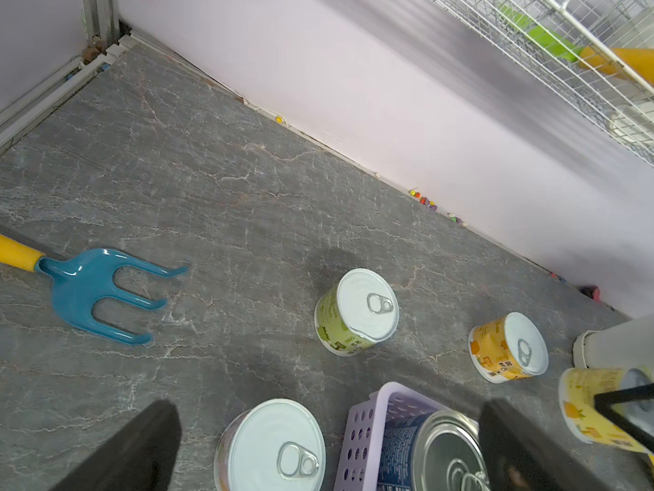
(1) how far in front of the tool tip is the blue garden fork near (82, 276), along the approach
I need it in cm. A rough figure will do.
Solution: 18
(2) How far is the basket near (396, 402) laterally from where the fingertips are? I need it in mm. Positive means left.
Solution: -67
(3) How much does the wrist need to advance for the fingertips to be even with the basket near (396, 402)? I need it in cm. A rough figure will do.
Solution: 13
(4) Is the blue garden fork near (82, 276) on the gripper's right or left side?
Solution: left
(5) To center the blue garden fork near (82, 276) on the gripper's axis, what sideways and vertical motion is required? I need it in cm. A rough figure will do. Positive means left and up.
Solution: [22, -7]
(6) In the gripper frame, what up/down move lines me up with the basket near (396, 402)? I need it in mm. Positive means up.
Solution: -172
